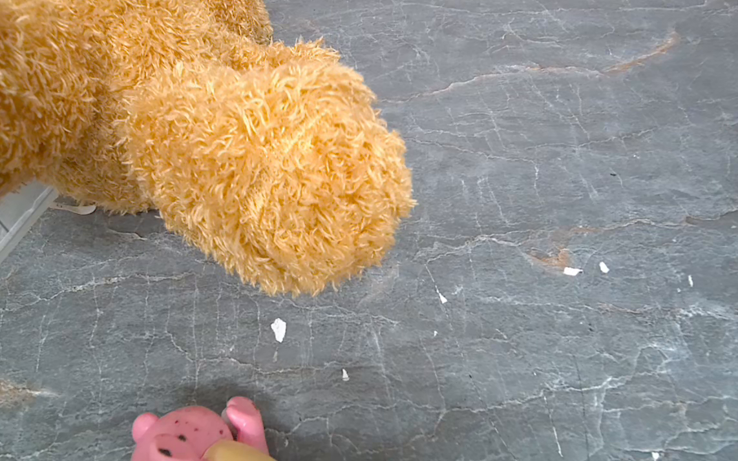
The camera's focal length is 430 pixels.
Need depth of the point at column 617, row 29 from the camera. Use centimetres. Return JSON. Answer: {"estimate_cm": 33.9}
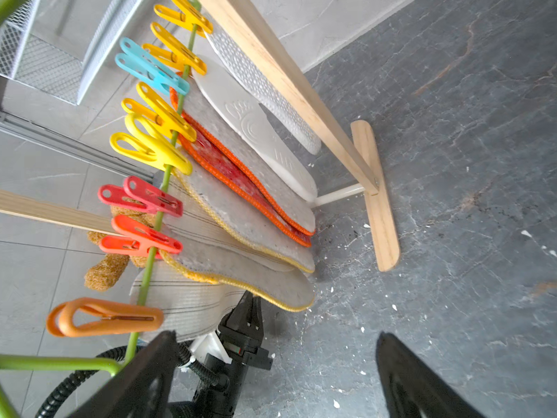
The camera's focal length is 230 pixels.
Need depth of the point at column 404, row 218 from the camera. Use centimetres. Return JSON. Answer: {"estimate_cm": 31.6}
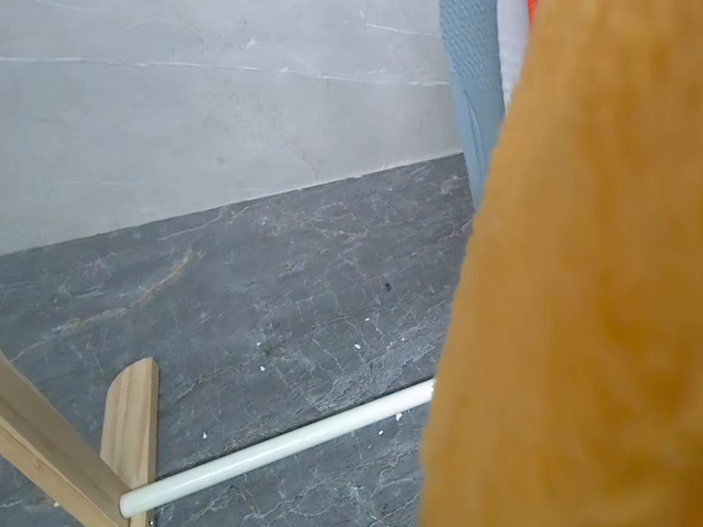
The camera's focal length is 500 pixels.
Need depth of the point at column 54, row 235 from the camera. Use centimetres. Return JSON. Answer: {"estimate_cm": 56.8}
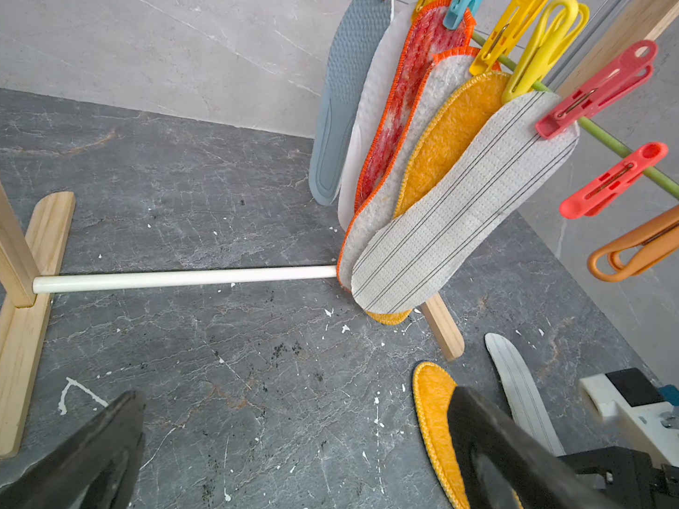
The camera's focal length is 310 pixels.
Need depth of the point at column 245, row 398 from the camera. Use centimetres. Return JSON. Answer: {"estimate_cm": 26.8}
